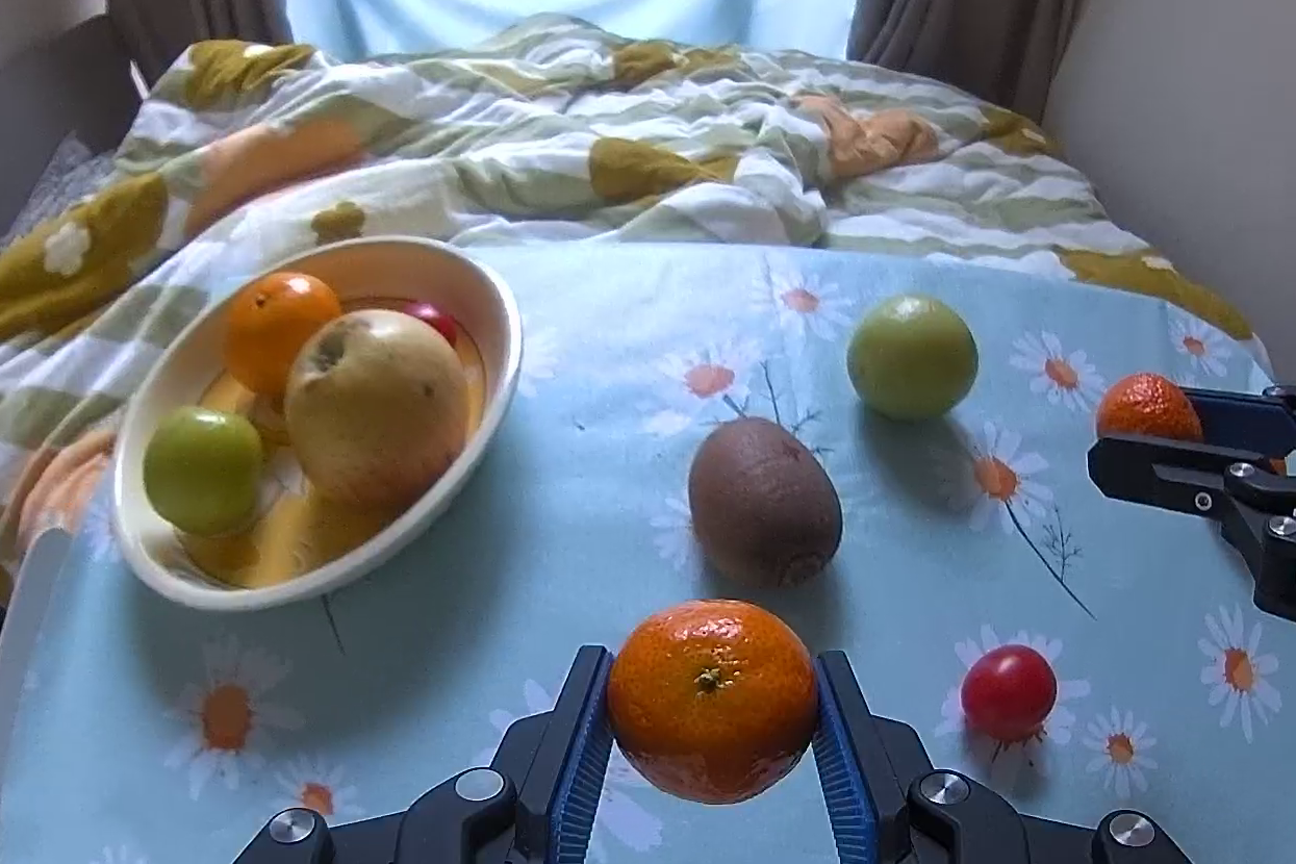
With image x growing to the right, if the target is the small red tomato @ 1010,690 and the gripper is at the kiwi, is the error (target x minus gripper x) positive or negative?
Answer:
Positive.
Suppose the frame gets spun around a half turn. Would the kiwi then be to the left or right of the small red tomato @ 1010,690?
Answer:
Right.
